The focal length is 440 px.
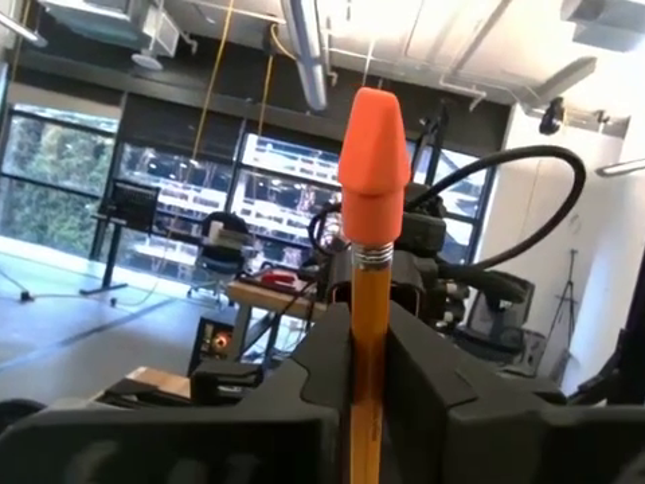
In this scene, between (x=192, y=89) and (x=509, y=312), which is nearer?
(x=509, y=312)

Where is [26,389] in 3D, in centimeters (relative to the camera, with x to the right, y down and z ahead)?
(-142.9, 71.0, 206.8)

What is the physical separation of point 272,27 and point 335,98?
2.887 ft

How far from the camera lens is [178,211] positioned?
423.8 centimetres

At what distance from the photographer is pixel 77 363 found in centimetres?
246.3

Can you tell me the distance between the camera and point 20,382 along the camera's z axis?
83.21 inches

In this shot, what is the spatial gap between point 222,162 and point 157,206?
747 millimetres

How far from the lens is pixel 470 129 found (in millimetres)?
4486

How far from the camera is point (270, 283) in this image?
2091 mm

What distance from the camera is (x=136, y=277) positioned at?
414.8 centimetres

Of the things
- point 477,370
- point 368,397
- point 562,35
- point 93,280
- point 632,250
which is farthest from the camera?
point 93,280

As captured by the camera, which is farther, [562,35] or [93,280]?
[93,280]

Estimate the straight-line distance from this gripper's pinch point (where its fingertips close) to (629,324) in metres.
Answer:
0.69

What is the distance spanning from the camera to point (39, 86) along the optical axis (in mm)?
4247

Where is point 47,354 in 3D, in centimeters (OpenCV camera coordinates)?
(-159.2, 65.0, 248.9)

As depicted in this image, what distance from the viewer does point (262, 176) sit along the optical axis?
425.0 cm

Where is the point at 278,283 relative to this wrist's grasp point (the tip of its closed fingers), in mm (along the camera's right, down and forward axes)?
(-222, 179, 2010)

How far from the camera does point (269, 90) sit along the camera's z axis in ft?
14.15

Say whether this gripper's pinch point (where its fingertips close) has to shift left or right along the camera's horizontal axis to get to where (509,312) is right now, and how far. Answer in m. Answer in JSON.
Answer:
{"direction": "right", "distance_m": 1.627}

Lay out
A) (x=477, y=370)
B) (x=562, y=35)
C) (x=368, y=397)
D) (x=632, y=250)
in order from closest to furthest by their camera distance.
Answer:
1. (x=477, y=370)
2. (x=368, y=397)
3. (x=562, y=35)
4. (x=632, y=250)

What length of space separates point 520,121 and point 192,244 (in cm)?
341.7

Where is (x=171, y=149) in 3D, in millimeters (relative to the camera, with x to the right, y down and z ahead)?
(-1481, -901, 4262)

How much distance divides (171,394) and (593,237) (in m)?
4.38

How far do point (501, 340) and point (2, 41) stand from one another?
5182mm

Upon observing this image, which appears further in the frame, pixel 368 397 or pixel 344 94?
pixel 344 94

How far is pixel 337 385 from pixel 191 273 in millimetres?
4295

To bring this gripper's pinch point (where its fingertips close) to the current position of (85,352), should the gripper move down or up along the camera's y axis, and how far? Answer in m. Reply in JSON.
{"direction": "down", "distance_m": 0.656}
